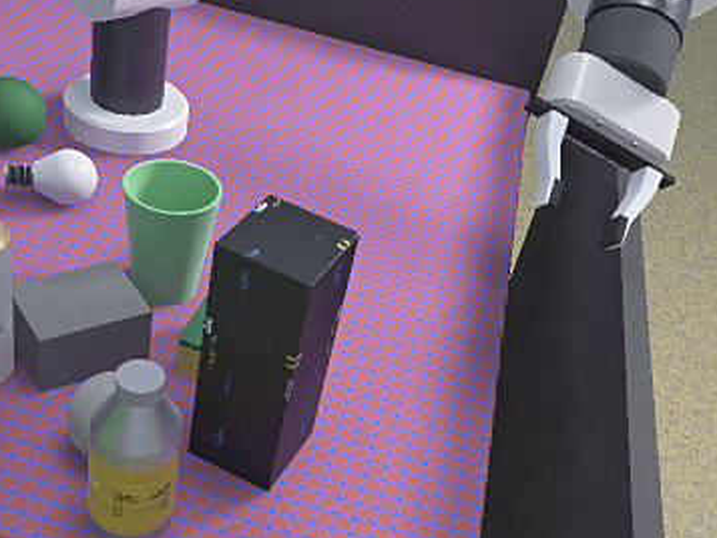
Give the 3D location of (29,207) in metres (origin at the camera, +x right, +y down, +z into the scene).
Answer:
(-0.315, -0.058, 0.952)

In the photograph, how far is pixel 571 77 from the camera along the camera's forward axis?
0.72m

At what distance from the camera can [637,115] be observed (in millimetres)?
736

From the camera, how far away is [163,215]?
80.5cm

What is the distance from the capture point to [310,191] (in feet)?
3.51

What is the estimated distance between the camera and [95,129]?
103.5 centimetres

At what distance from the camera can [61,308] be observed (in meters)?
0.77

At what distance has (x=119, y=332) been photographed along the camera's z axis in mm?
777

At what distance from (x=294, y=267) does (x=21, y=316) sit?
0.844ft

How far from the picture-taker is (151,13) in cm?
99.5

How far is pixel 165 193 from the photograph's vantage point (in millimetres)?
879

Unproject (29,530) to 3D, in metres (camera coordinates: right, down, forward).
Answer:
(-0.224, 0.178, 0.666)

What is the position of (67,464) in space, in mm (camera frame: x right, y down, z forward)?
(-213, 143, 717)
